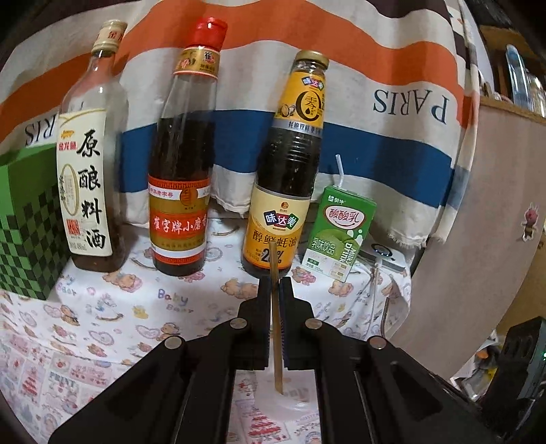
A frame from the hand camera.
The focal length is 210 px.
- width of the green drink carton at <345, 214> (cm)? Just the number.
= 6.2
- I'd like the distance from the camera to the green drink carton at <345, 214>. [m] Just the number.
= 0.232
